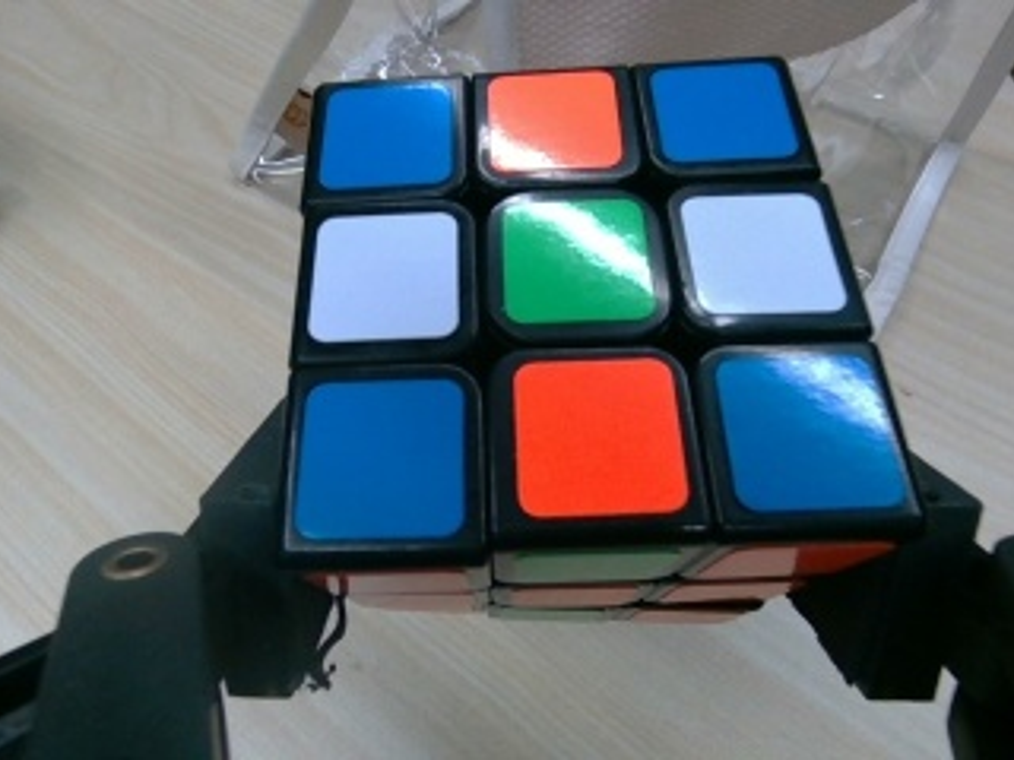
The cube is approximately 0.019 m in width.
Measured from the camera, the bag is 0.318 m away.
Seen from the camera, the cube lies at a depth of 0.073 m.
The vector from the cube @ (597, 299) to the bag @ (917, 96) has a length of 0.332 m.
